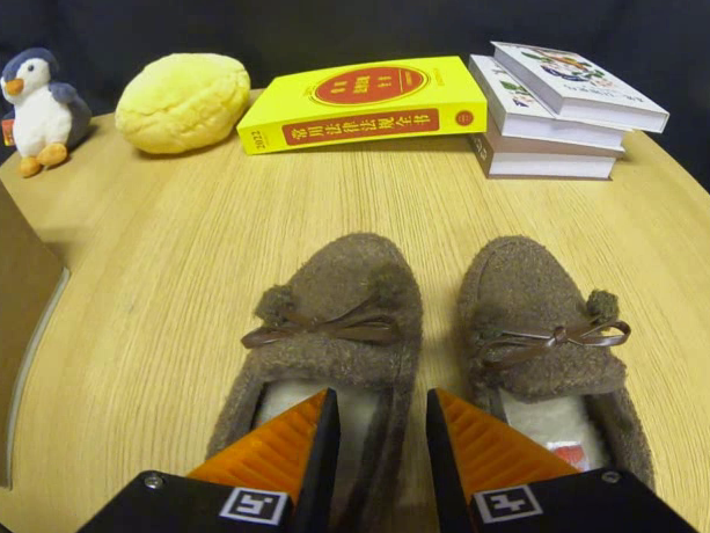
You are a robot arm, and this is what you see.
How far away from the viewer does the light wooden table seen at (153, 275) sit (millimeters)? approx. 277 mm
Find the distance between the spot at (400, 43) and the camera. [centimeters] approx. 51.7 cm
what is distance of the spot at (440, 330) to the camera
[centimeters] approx. 23.4 cm
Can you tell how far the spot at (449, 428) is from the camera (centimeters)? approx. 11.6 cm
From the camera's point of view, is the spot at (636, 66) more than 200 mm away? yes
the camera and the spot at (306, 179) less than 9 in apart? no
